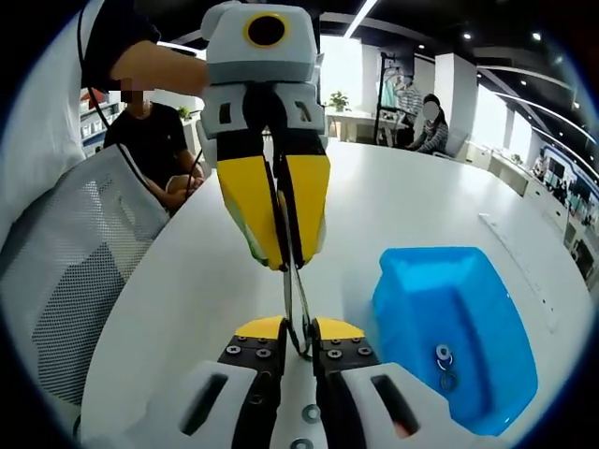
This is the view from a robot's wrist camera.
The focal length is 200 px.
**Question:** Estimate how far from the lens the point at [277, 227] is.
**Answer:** ~8.9 cm

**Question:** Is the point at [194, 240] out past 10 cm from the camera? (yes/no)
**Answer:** yes

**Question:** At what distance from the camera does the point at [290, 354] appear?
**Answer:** ~12.4 cm

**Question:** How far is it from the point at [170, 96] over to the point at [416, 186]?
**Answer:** ~442.2 cm

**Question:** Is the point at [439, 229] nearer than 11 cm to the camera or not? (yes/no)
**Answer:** no

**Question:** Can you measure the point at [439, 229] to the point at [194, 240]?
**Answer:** ~34.3 cm

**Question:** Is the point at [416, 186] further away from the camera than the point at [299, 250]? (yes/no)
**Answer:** yes

